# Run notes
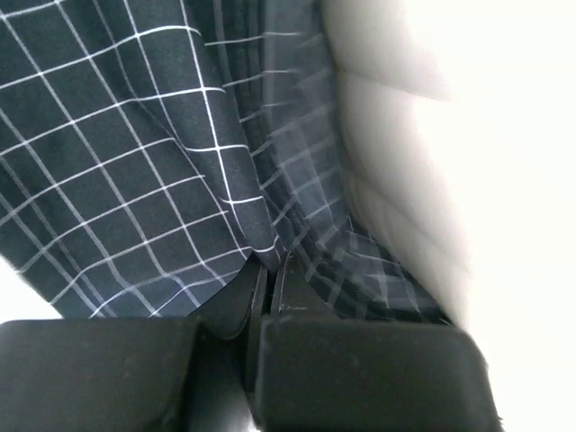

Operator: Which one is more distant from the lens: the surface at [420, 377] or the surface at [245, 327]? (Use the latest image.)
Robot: The surface at [245, 327].
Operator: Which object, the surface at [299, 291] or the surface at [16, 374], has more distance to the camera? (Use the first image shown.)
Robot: The surface at [299, 291].
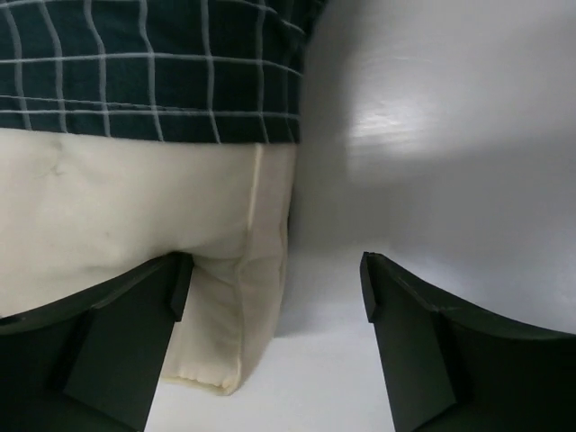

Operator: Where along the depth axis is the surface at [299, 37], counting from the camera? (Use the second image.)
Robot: 0.132 m.
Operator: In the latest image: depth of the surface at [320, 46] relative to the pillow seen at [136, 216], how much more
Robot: 0.037 m.
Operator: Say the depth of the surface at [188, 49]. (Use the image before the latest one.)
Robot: 0.119 m.
